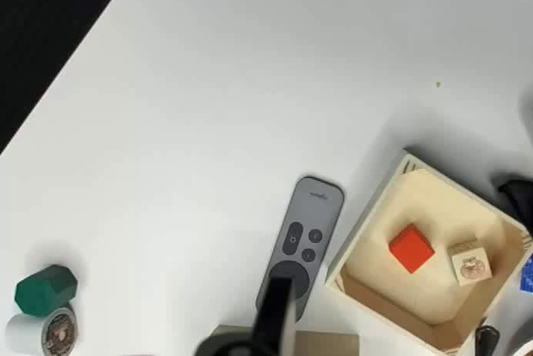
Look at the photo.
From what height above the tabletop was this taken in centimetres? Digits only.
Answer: 50.2
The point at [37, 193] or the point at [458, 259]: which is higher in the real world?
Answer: point at [458, 259]
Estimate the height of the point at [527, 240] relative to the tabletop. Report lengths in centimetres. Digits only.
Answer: 3.0
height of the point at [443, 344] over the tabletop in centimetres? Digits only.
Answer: 3.4
